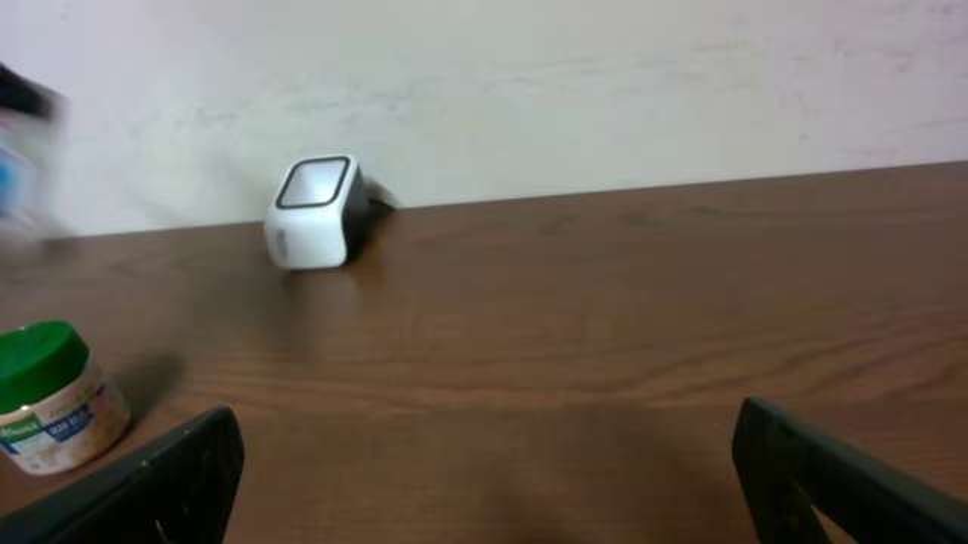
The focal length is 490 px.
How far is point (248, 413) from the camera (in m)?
0.347
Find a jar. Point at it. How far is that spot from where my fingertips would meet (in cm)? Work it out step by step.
Where the fingertips would meet: pixel (478, 450), depth: about 9.5 cm
Jar: pixel (65, 414), depth: about 30.4 cm
Forward = object depth - fingertip depth = 30.4 - 9.5 = 20.9 cm
Right of the fingertips: about -25.9 cm
Down from the fingertips: about 5.6 cm
Straight-line distance = sqrt(forward^2 + right^2 + down^2) = sqrt(20.9^2 + (-25.9)^2 + 5.6^2) = 33.7 cm
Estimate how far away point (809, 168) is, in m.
0.548
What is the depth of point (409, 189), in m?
0.615
